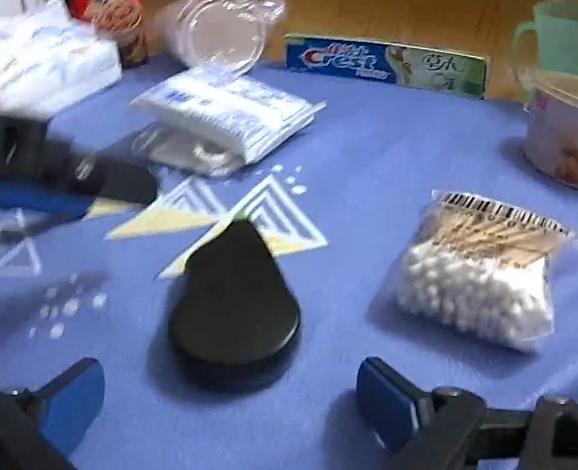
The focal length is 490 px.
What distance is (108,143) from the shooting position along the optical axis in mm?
325

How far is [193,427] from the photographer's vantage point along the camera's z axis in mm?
143

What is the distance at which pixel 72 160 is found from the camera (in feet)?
0.468

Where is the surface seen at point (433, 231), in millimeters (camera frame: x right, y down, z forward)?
(56, -2, 187)

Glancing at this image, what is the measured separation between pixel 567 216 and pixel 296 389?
0.174 m

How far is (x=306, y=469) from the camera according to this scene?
0.429 feet

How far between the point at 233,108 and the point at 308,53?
0.654 ft

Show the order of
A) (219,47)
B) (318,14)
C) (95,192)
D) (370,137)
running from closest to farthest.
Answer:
(95,192) → (370,137) → (219,47) → (318,14)

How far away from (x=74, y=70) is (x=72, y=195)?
0.300 m

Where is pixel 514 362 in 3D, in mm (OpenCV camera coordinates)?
(80, 43, 155)

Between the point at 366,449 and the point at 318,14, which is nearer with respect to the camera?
the point at 366,449

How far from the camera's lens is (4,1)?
0.639m

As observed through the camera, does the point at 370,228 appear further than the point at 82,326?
Yes

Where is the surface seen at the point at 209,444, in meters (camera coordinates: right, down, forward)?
(-0.023, 0.064, 0.138)

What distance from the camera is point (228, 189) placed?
263mm

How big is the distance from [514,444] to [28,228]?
24.7cm

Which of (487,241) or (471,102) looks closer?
(487,241)

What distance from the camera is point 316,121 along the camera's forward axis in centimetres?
33.7

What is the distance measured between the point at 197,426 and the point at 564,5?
415 millimetres

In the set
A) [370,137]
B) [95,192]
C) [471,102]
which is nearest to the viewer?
[95,192]

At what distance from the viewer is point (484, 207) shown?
201 millimetres

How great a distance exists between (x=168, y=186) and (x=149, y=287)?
0.291 feet

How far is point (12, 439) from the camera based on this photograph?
6.5 cm
